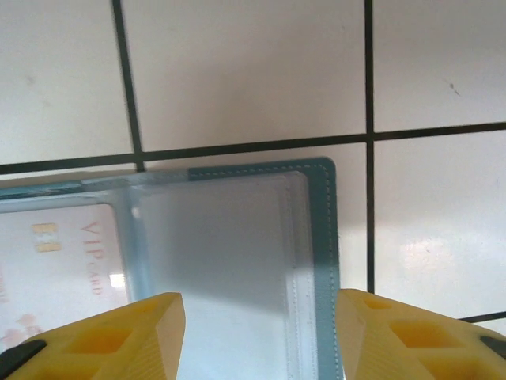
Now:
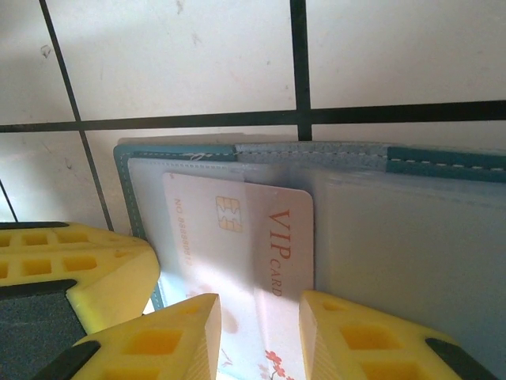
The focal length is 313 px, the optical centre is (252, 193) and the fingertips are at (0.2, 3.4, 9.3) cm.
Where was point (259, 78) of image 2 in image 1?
[102, 132]
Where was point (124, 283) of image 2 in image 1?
out of view
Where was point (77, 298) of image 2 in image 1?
out of view
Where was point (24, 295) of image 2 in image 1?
out of view
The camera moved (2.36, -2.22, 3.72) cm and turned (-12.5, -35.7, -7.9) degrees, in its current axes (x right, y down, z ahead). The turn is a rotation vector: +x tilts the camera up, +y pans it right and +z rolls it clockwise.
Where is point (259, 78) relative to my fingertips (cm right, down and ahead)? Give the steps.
Same point in image 1: (102, 132)
Lens distortion: small
With the camera's turn undone = (102, 132) rotated by (12.5, 35.7, 7.9) degrees = (319, 56)
Parallax in x = 319 - 259 = 60 px
Pixels from centre = 319 - 252 = 67 px
Depth = (focal length * move right - pixels from centre * move ahead) / parallax = (313 * 2.36 - 67 * 3.72) / 60 = (738.68 - 249.24) / 60 = 489.44 / 60 = 8.2 cm
Right of the camera = (x - centre x) * depth / focal length = (259 - 252) * 8.2 / 313 = 0.2 cm
Down from the camera = (y - centre y) * depth / focal length = (78 - 193) * 8.2 / 313 = -3.0 cm
From the fingertips = (right, down, depth) - fingertips = (0.2, -3.0, 8.2) - (0.2, 3.4, 9.3) = (0.0, -6.4, -1.1) cm
Would closing now pinch that exact spot? no
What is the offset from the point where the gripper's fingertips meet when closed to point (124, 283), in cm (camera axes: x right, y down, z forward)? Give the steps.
Same point in image 1: out of view, so can't triangulate
Depth by eye: about 10.7 cm
Right of the camera = (x - centre x) * depth / focal length = (124 - 252) * 10.7 / 313 = -4.4 cm
Down from the camera = (y - centre y) * depth / focal length = (283 - 193) * 10.7 / 313 = 3.1 cm
From the fingertips = (right, down, depth) - fingertips = (-4.4, 3.1, 10.7) - (0.2, 3.4, 9.3) = (-4.6, -0.3, 1.4) cm
Would closing now pinch that exact spot? maybe
